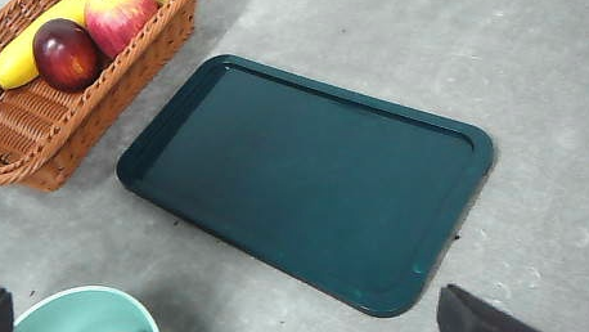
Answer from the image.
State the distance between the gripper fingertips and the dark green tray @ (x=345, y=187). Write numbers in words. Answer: thirty-two centimetres
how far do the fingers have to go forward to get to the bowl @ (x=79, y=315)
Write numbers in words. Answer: twenty-one centimetres
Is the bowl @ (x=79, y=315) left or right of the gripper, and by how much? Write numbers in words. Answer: ten centimetres to the left
